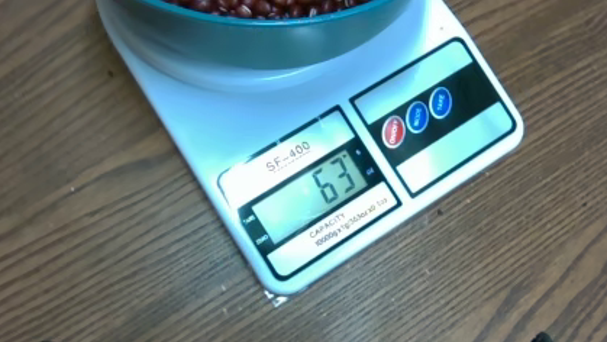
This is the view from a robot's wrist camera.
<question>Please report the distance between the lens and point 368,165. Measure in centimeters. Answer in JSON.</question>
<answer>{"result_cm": 22.2}</answer>
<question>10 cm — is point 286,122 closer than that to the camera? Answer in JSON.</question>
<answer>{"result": false}</answer>
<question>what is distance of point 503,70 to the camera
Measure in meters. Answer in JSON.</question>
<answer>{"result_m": 0.263}</answer>
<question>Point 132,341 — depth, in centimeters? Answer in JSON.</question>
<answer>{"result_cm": 20.8}</answer>
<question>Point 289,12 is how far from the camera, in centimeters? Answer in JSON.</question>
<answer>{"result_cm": 20.5}</answer>
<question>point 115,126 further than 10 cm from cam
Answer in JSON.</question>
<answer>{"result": true}</answer>
